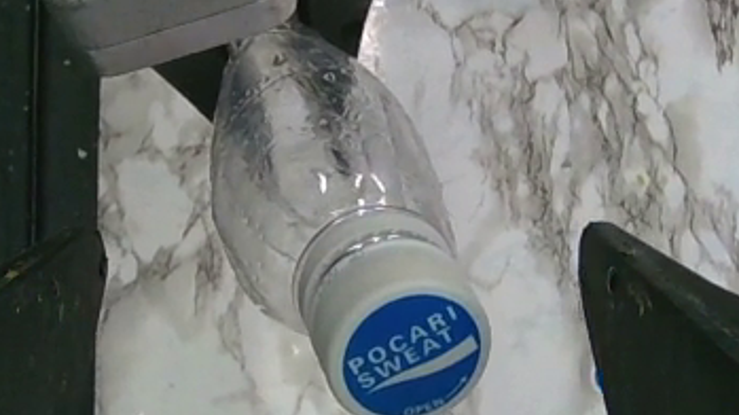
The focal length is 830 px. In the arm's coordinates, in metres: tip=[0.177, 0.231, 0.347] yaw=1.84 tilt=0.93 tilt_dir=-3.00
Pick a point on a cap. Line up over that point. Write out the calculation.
Cap: pixel (397, 322)
Spot straight below the gripper: (338, 245)
Error right in the picture ≈ 0.008 m
Error up in the picture ≈ -0.012 m
Picture right, in the arm's axes = (cos(yaw), sin(yaw)) = (cos(1.84), sin(1.84)) = (-0.266, 0.964)
Picture up, in the arm's axes = (-sin(yaw), cos(yaw)) = (-0.964, -0.266)
Move = error right × picture right + error up × picture up = 0.008 × (-0.266, 0.964) + (-0.012) × (-0.964, -0.266) = (0.009, 0.011) m
Goal = tip + move = (0.177, 0.231) + (0.009, 0.011) = (0.186, 0.242) m
Length of the move = √(0.009² + 0.011²) = 0.014 m
Lined up already (within 0.02 m)? 0.014 < 0.02, so yes
